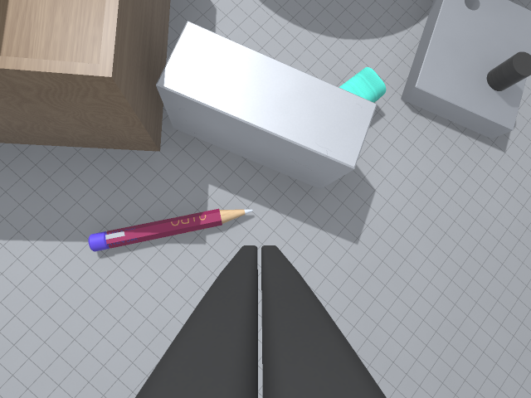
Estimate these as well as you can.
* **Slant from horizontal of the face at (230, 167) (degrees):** 0
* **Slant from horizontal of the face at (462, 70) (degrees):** 0
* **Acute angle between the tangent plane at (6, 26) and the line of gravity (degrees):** 90
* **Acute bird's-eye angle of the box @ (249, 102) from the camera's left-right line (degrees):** 21
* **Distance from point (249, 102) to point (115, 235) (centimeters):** 11.1
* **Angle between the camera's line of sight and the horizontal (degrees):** 79
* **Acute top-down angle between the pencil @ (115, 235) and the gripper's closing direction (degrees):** 12
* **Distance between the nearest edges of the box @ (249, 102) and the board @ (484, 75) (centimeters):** 5.9
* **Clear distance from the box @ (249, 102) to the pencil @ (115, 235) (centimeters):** 3.1
